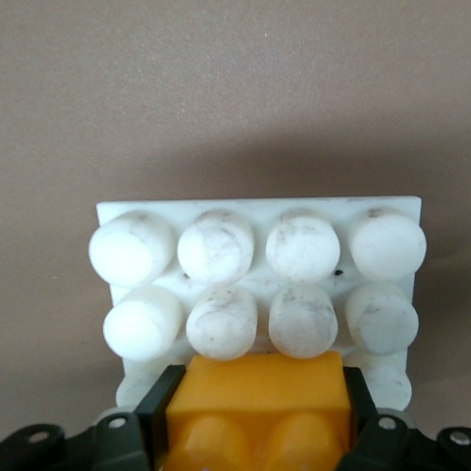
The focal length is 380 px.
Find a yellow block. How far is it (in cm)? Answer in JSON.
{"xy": [252, 412], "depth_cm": 12.3}
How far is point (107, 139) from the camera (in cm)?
14.6
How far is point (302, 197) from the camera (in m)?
0.15
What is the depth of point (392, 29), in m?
0.14
